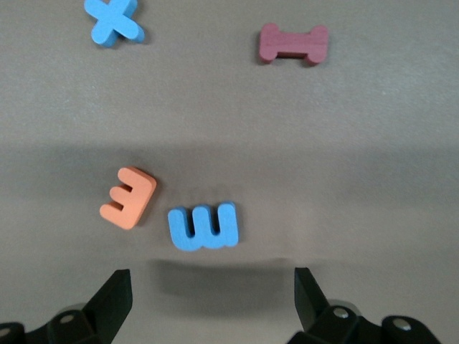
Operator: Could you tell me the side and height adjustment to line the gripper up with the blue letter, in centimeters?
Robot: Move 0.5 centimeters to the left and 3.3 centimeters up.
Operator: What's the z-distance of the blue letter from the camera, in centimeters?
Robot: Around 14.9 centimeters.
